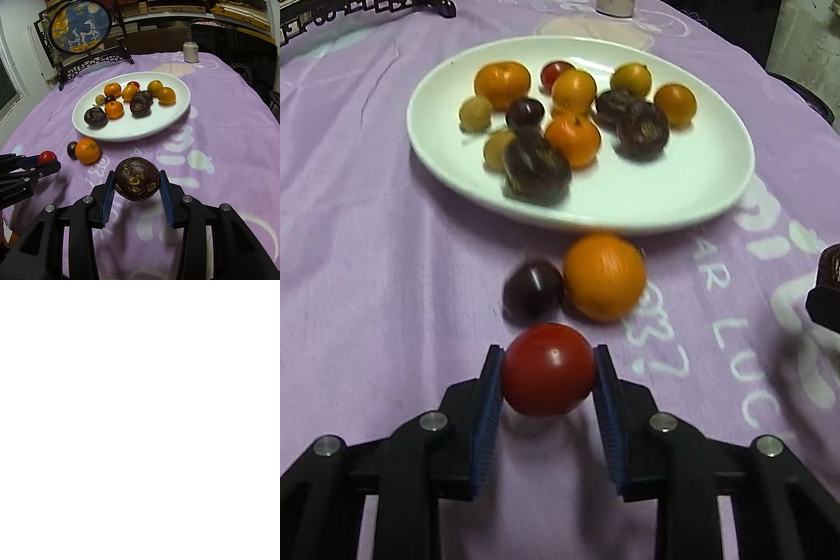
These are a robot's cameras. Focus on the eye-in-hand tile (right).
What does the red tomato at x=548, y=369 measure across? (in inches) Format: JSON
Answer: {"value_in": 1.1}
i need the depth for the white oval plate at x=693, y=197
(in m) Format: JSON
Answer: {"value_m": 0.220}
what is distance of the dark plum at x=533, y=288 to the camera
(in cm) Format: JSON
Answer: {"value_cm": 15.8}
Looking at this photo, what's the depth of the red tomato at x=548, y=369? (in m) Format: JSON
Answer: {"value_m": 0.099}
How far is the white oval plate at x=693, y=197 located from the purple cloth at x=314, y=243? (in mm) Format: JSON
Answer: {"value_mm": 244}
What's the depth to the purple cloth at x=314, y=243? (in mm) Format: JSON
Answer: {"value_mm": 187}
